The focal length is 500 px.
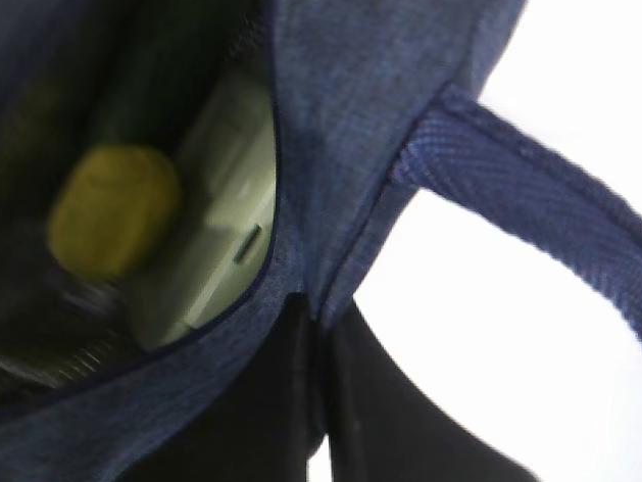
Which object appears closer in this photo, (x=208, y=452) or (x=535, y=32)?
(x=208, y=452)

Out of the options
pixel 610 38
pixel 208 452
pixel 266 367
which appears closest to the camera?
pixel 208 452

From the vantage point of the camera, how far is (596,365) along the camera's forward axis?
0.332 m

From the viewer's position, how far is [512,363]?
13.16 inches

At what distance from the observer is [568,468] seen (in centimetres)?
34.0

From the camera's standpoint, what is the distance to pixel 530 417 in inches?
13.28

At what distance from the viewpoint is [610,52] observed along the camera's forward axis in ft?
1.031

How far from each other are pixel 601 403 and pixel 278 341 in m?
0.321

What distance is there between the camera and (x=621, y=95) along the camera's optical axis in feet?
1.038

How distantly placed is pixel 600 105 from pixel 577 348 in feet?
0.515

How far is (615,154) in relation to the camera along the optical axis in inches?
12.56

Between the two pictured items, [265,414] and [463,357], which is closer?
[265,414]

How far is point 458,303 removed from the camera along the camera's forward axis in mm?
331

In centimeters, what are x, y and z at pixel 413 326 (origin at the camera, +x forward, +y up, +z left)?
(33.2, -5.6, -6.1)

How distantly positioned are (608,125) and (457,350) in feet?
0.569

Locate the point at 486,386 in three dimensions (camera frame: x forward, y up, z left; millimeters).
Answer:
(336, -96, -109)

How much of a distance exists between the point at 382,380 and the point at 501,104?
0.280 meters
